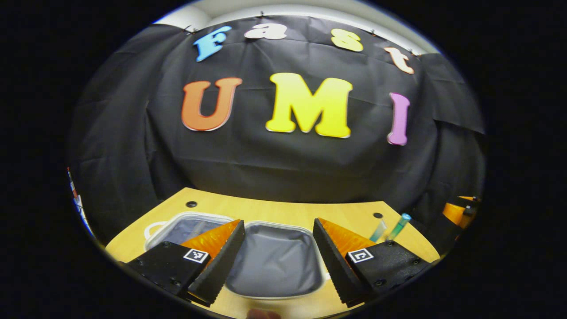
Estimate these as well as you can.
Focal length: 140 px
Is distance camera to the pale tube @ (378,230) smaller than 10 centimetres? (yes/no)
No
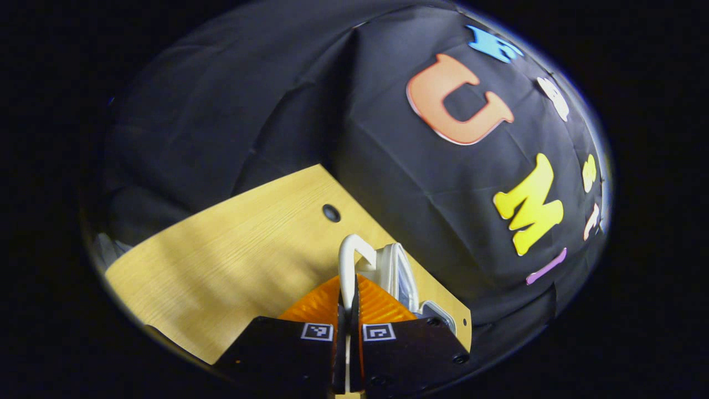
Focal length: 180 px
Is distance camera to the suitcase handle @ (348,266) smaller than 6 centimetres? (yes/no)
No
